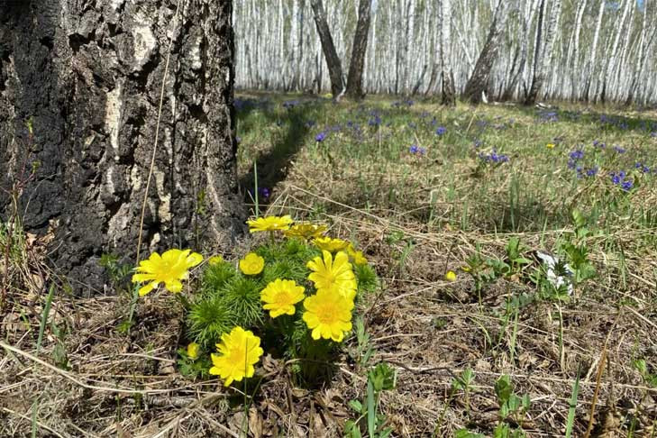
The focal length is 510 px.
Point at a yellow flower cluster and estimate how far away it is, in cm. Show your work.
Location: (273, 295)
Opposite edges: (140, 293), (356, 282)
Size in the image = √((356 - 140)² + (293 - 282)²) = 216 px
Actual size ≈ 18.0 cm
Depth = focal length × actual size / size in the image = 510 × 18.0 / 216 = 42.5 cm
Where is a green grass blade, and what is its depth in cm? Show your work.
Location: (45, 316)
Opposite edges: (37, 353), (52, 285)
Size in the image = √((52 - 37)² + (353 - 285)²) = 70 px
Actual size ≈ 6.1 cm
Depth = focal length × actual size / size in the image = 510 × 6.1 / 70 = 44.4 cm
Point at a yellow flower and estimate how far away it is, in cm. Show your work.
Location: (166, 269)
Opposite edges: (132, 282), (201, 256)
Size in the image = √((201 - 132)² + (282 - 256)²) = 74 px
Actual size ≈ 6.3 cm
Depth = focal length × actual size / size in the image = 510 × 6.3 / 74 = 43.4 cm
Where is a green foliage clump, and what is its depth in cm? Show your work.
Location: (277, 328)
Opposite edges: (188, 328), (376, 276)
Size in the image = √((376 - 188)² + (328 - 276)²) = 195 px
Actual size ≈ 17.5 cm
Depth = focal length × actual size / size in the image = 510 × 17.5 / 195 = 45.8 cm
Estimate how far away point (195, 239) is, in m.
0.62
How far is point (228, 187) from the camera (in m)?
0.65
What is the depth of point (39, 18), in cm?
53.3
